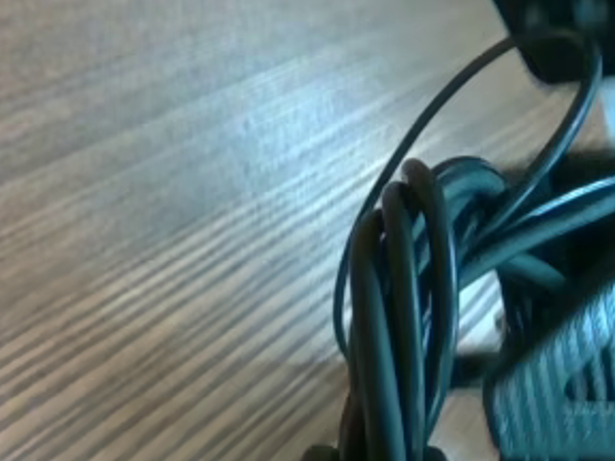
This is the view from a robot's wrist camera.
### What's the camera depth reading for pixel [445, 244]?
A) 43.2 cm
B) 20.4 cm
C) 9.7 cm
C

### quick check: pixel [114, 233] or pixel [549, 35] closer to cam?
A) pixel [549, 35]
B) pixel [114, 233]
A

### Would you say pixel [11, 404] lies more than 12 cm from where the camera is?
A) No
B) Yes
B

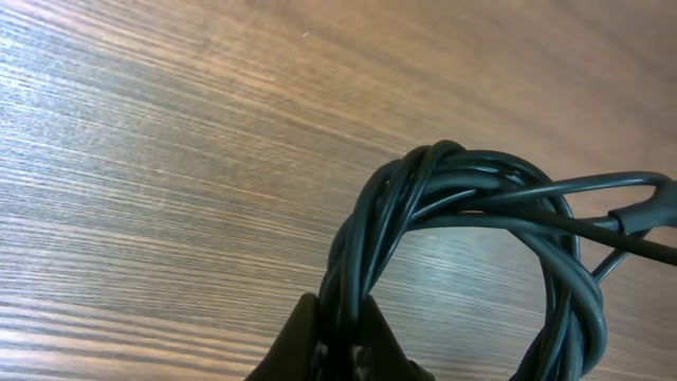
### What's the camera depth reading for pixel [310, 37]?
A) 51.6 cm
B) 32.0 cm
C) 19.8 cm
C

### quick check: pixel [471, 203] or pixel [348, 44] closer to cam?
A) pixel [471, 203]
B) pixel [348, 44]
A

### Would you say pixel [436, 277] lies more than 9.8 cm from where the camera is?
A) No
B) Yes
B

